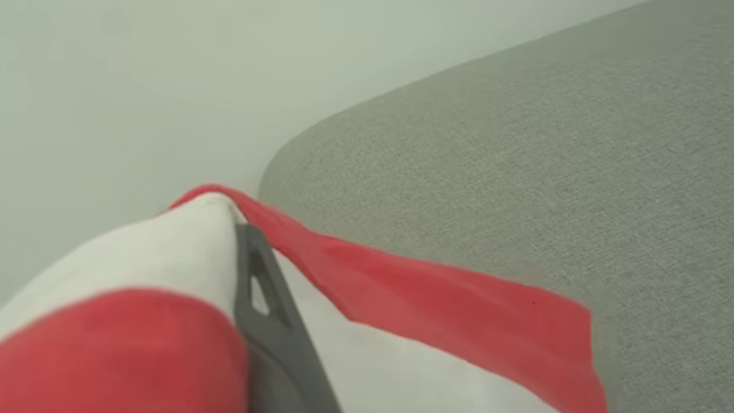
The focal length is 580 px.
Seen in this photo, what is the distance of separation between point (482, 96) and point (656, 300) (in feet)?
0.734

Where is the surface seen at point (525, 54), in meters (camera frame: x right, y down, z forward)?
(0.123, -0.122, 0.498)

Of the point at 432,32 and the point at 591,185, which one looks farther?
the point at 432,32

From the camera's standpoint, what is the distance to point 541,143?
0.380 m

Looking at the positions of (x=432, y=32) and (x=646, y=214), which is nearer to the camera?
(x=646, y=214)

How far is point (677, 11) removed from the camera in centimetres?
47.8

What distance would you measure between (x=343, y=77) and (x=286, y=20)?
0.084 metres

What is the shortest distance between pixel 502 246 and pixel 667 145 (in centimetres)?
10.7

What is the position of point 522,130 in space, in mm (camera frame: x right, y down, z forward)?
(98, -49, 399)

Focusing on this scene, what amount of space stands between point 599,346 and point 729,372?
0.044 meters

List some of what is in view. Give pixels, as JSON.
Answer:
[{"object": "clothing", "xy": [102, 392]}]

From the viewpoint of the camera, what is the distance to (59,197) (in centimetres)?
60.2

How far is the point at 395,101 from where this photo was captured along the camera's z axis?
0.512 m

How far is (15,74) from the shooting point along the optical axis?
0.522 meters

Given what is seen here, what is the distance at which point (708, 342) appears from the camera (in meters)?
0.248

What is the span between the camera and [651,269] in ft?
0.925

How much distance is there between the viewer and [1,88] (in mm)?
526

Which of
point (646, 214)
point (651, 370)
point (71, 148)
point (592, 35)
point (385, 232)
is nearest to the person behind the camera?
point (651, 370)
